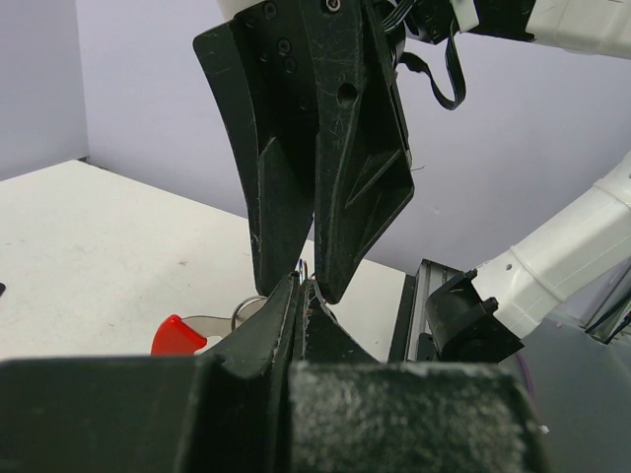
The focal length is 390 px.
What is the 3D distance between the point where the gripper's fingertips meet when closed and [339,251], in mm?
20

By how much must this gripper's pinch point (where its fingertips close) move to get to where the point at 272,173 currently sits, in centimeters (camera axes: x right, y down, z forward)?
(-1.3, -4.7, 2.2)

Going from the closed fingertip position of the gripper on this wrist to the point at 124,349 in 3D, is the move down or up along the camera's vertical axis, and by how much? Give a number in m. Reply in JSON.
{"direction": "down", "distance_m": 0.100}

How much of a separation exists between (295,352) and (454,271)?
26.19 inches

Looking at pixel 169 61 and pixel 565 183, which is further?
pixel 169 61

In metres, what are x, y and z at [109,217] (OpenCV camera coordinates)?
(-0.332, -0.039, 0.628)

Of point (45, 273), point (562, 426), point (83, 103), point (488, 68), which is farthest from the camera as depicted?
point (83, 103)

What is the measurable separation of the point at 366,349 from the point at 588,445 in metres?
0.268

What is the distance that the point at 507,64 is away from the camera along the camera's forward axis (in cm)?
53.4

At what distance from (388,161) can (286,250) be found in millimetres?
62

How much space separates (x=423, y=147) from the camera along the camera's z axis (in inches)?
24.31

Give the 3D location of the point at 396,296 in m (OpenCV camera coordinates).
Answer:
(0.130, 0.086, 0.605)

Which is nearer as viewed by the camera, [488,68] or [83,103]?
[488,68]

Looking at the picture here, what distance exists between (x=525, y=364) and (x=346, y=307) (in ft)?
0.844

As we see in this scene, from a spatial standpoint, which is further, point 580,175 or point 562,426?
point 580,175

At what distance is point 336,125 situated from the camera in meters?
0.150

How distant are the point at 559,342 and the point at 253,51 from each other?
63.0 centimetres

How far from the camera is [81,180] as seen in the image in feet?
2.330

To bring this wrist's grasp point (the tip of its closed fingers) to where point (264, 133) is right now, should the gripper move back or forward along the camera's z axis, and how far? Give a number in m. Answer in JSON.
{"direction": "forward", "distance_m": 0.022}

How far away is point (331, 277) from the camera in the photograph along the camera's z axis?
5.86 inches

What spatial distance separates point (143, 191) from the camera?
28.59 inches

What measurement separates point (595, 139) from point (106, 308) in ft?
2.260

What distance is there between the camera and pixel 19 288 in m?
0.461

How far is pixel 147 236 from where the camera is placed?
60.6cm

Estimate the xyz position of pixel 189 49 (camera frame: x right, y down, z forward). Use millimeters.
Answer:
(-214, -332, 667)

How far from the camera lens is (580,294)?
632mm

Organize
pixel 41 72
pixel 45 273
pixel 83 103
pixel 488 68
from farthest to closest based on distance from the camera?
pixel 83 103 > pixel 41 72 > pixel 488 68 > pixel 45 273
